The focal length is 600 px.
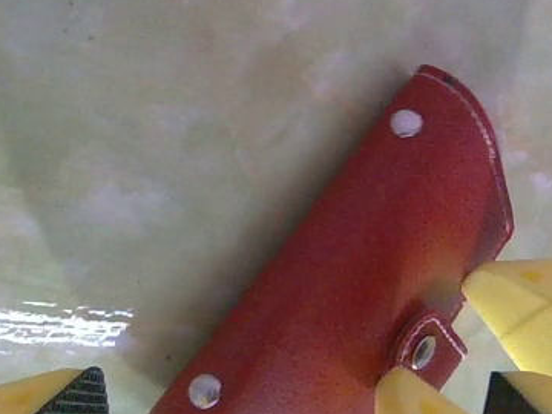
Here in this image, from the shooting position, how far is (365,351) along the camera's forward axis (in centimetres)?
14.9

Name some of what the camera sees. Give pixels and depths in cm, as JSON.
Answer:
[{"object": "card holder", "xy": [333, 267], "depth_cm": 13.3}]

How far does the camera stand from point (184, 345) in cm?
14.1

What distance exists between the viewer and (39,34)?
0.098 meters

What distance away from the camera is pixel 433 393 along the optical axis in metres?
0.144

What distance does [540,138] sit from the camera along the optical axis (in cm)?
19.2

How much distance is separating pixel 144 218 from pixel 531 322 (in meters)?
0.112

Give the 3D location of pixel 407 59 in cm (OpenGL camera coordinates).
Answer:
(3.2, 3.7, -14.6)

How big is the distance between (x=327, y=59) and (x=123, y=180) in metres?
0.052

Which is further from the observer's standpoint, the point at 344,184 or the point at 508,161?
the point at 508,161

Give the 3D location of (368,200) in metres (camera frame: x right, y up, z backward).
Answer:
(0.021, 0.002, -0.134)

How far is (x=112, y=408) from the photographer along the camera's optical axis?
0.136 metres

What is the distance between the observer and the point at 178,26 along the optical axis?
111mm

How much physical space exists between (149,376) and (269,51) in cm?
7.7

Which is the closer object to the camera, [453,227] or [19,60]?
[19,60]

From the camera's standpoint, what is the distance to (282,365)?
13.4 cm

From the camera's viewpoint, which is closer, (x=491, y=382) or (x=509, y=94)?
(x=491, y=382)

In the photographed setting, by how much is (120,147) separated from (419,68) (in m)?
0.075
